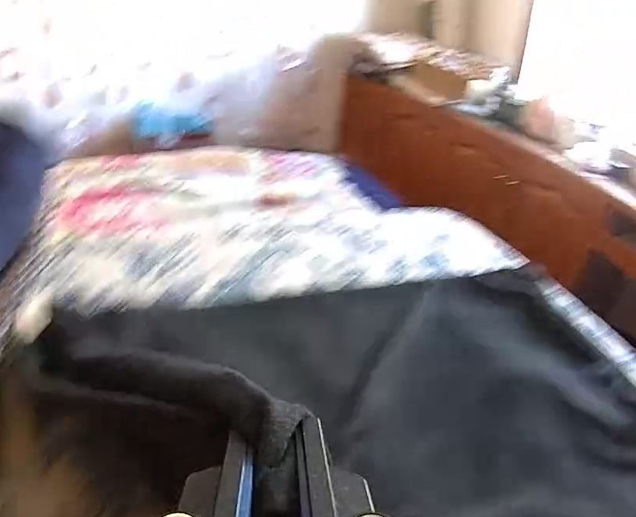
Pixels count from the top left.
depth reading for the spot at 468,358:
35 centimeters
farthest of the spot at 17,427 and the spot at 571,49:
the spot at 571,49
dist the spot at 571,49 to the spot at 17,427:
213 centimeters
depth gap the spot at 306,145 vs the spot at 527,484:
203 centimeters
